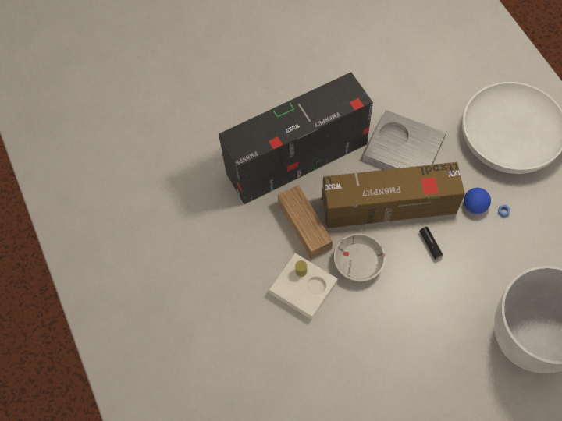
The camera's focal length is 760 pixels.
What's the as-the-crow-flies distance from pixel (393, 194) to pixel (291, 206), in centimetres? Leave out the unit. 15.1
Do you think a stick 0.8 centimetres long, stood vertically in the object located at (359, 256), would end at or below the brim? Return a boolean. True
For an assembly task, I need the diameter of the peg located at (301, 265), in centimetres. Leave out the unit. 1.7
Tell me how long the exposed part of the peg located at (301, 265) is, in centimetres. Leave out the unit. 2.2
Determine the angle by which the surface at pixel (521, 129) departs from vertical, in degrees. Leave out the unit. 90
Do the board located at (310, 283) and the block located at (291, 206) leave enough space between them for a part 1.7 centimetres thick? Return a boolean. False
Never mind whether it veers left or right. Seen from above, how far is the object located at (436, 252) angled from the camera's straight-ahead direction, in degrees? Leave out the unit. 19
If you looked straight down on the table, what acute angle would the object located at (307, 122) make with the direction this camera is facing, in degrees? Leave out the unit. 65
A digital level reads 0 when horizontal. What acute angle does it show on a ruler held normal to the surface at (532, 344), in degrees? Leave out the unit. 90
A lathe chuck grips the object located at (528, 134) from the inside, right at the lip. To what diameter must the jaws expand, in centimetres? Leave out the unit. 15.2
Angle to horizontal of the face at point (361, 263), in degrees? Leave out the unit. 0
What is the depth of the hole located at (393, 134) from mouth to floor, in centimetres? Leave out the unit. 1.0
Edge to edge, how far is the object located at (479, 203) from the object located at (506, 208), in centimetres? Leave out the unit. 1.7
